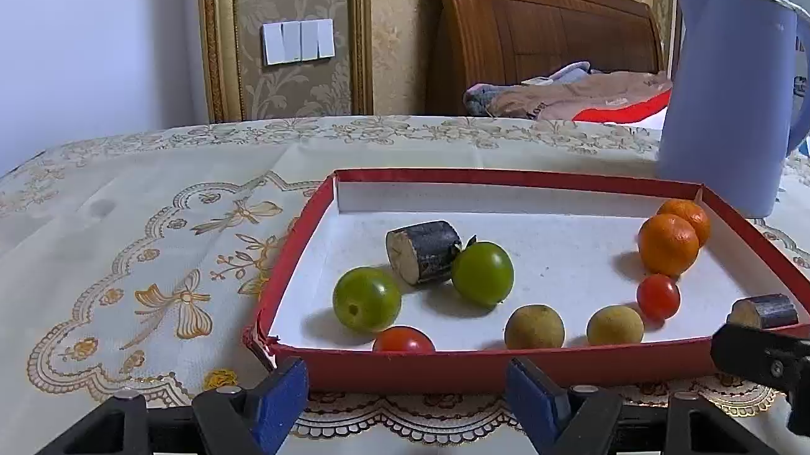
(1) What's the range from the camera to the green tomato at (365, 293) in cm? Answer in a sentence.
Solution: The camera sees the green tomato at (365, 293) at a depth of 22.9 cm.
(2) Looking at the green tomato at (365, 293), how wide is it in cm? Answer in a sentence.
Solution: From the image, the width of the green tomato at (365, 293) is estimated at 3.4 cm.
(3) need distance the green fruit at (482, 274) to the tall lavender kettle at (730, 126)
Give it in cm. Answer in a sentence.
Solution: Measured point to point, the green fruit at (482, 274) and the tall lavender kettle at (730, 126) are 32.7 cm apart.
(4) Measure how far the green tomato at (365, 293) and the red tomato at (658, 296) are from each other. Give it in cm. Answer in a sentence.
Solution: The straight-line distance between the green tomato at (365, 293) and the red tomato at (658, 296) is 16.3 cm.
